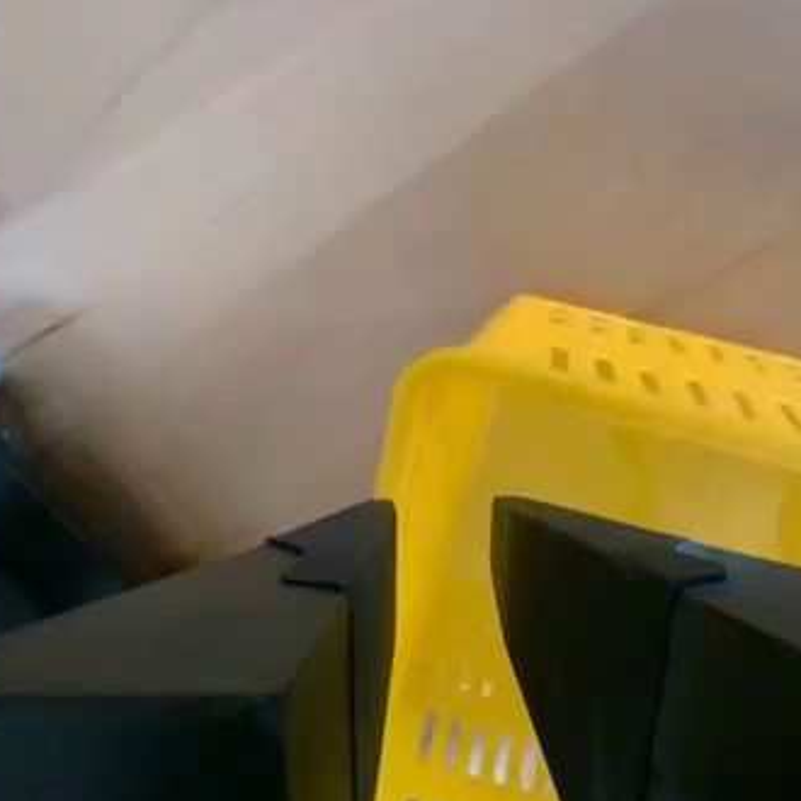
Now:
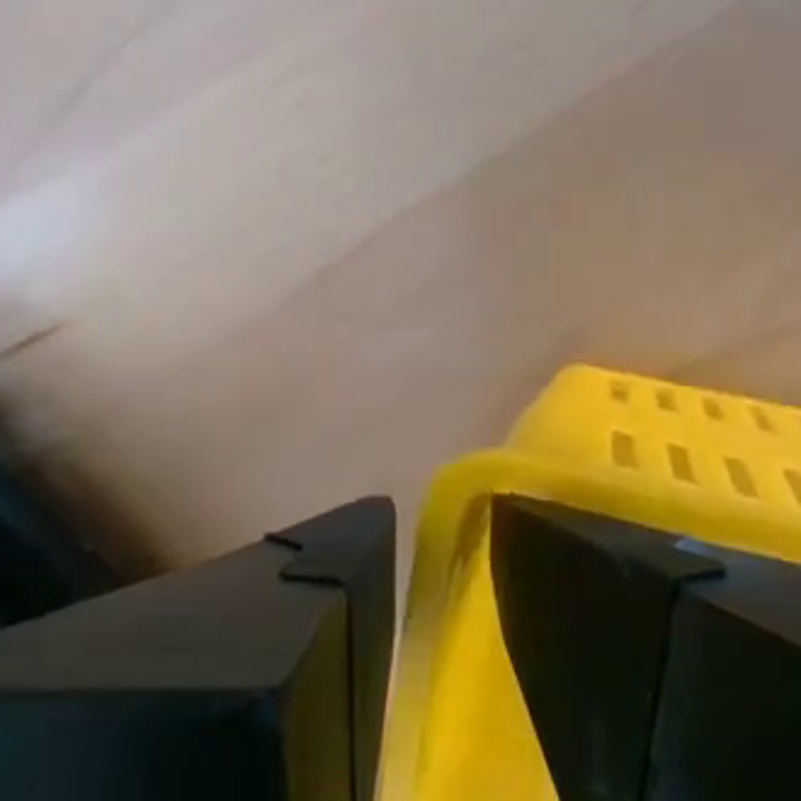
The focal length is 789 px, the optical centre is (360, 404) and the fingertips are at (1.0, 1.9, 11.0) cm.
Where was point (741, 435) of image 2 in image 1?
[658, 349]
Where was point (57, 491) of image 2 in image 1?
[67, 475]
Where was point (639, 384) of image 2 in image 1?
[574, 312]
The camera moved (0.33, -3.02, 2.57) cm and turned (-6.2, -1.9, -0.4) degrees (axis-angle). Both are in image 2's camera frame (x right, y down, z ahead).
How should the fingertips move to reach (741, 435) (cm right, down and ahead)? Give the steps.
Match in image 1: (658, 349)
Lens distortion: small
With the camera's turn undone = (658, 349) rotated by (6.2, 1.9, 0.4) degrees = (693, 263)
Disparity in y = 263 − 435 = -172 px
Pixels from centre = 263 − 404 = -141 px
Depth = (focal length × move down − pixels from centre × move ahead) / disparity = (789 × (-3.02) − (-141) × 2.57) / (-172) = (-2382.78 − (-362.37)) / (-172) = -2020.41 / (-172) = 11.7 cm
Right of the camera = (x − centre x) × depth / focal length = (741 − 360) × 11.7 / 789 = 5.6 cm
Down from the camera = (y − centre y) × depth / focal length = (435 − 404) × 11.7 / 789 = 0.5 cm
From the fingertips = (right, down, depth) − fingertips = (5.6, 0.5, 11.7) − (1.0, 1.9, 11.0) = (4.6, -1.4, 0.7) cm
Would closing now pinch that exact spot? maybe
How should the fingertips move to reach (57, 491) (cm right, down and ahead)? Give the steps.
Match in image 1: (67, 475)
Lens distortion: small
With the camera's turn undone = (67, 475) rotated by (6.2, 1.9, 0.4) degrees = (97, 387)
Disparity in y = 387 − 491 = -104 px
Pixels from centre = 387 − 404 = -17 px
Depth = (focal length × move down − pixels from centre × move ahead) / disparity = (789 × (-3.02) − (-17) × 2.57) / (-104) = (-2382.78 − (-43.69)) / (-104) = -2339.09 / (-104) = 22.5 cm
Right of the camera = (x − centre x) × depth / focal length = (57 − 360) × 22.5 / 789 = -8.6 cm
Down from the camera = (y − centre y) × depth / focal length = (491 − 404) × 22.5 / 789 = 2.5 cm
From the fingertips = (right, down, depth) − fingertips = (-8.6, 2.5, 22.5) − (1.0, 1.9, 11.0) = (-9.6, 0.6, 11.5) cm
Would closing now pinch that exact spot? no
